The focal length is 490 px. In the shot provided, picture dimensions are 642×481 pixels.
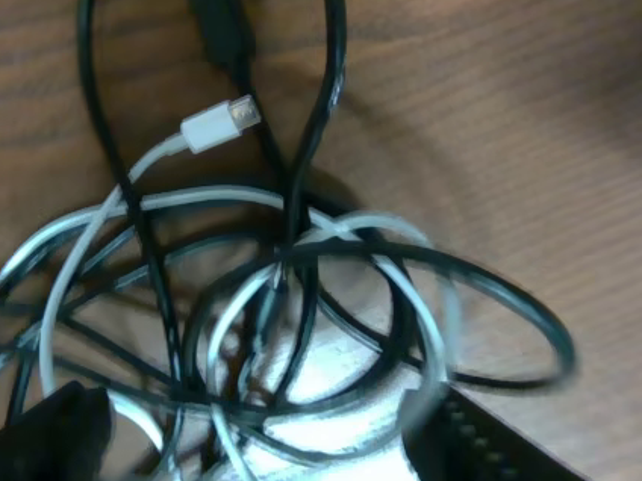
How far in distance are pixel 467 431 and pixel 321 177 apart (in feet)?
0.33

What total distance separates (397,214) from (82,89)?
0.11 m

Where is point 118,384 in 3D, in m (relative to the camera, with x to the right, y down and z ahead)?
(-0.068, 0.049, 0.158)

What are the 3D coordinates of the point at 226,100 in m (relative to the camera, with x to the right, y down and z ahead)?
(-0.031, -0.045, 0.156)

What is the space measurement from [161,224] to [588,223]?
0.14 meters

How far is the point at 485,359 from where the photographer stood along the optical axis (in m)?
0.18

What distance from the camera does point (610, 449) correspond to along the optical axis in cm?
18.8

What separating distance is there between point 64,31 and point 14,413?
12.7 centimetres

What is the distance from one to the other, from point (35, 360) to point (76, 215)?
51 mm

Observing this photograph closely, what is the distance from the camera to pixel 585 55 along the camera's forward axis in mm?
172

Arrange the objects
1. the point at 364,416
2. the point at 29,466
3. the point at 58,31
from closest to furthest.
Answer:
the point at 29,466 → the point at 58,31 → the point at 364,416

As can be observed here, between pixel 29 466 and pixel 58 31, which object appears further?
pixel 58 31

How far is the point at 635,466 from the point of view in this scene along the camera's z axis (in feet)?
0.62

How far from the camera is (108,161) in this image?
0.499ft

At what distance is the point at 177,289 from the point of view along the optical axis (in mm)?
160

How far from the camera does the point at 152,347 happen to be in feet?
0.53

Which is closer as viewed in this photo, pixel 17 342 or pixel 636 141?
pixel 17 342

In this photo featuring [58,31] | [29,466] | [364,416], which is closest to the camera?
[29,466]

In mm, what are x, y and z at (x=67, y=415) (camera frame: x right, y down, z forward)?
(-43, 30, 78)

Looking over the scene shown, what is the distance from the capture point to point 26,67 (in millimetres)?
146

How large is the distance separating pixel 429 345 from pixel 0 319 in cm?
14.1

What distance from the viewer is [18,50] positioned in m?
0.14

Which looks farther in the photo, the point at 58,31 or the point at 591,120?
the point at 591,120
